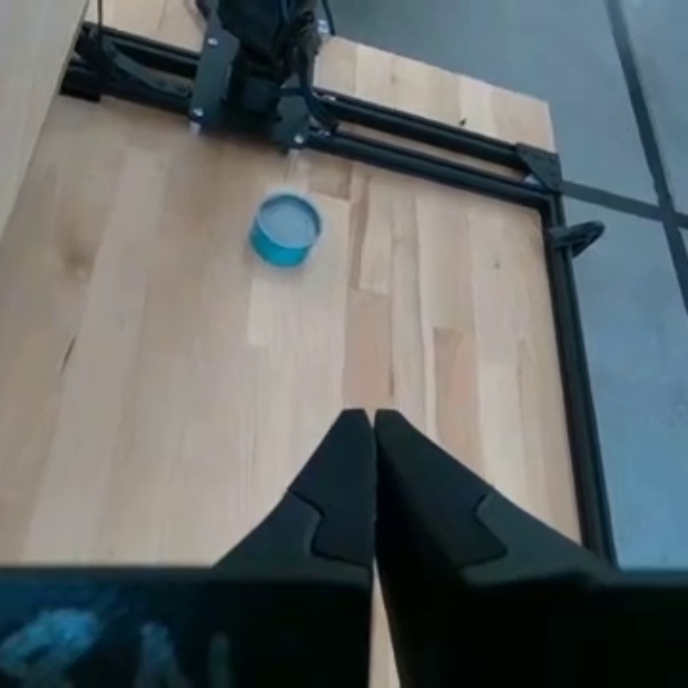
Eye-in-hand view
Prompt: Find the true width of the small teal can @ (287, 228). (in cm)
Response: 6.2

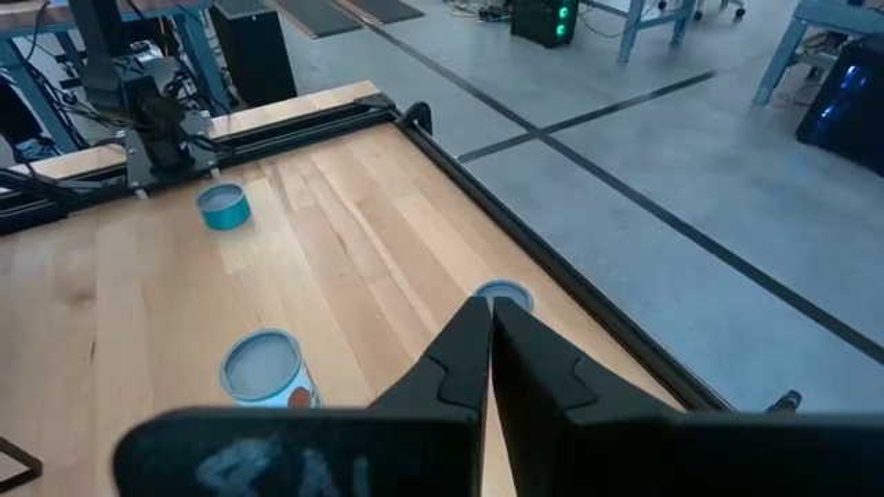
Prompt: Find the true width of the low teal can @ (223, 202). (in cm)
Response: 6.0

